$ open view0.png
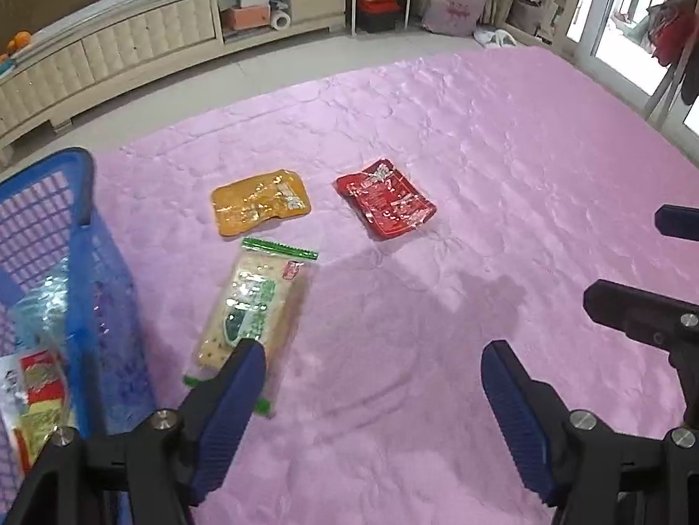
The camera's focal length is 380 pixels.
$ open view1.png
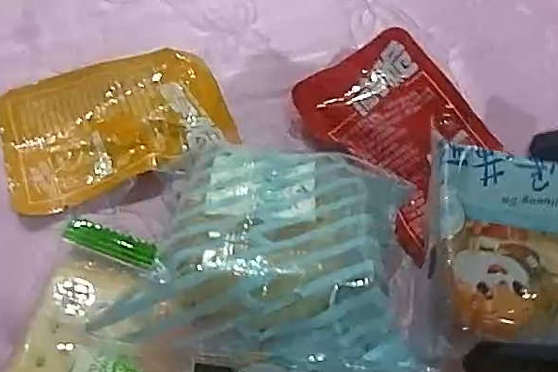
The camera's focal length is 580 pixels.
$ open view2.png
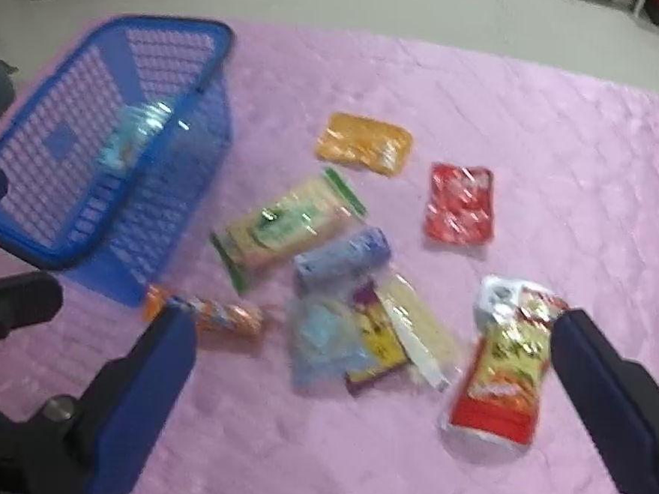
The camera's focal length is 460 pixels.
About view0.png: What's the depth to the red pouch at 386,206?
33 cm
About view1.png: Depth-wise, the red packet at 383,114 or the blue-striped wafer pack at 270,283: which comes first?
the blue-striped wafer pack
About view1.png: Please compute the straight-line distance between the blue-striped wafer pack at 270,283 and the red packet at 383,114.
11 cm
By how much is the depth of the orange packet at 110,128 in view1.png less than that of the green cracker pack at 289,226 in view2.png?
17 cm
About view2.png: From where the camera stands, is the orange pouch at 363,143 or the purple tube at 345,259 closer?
the purple tube
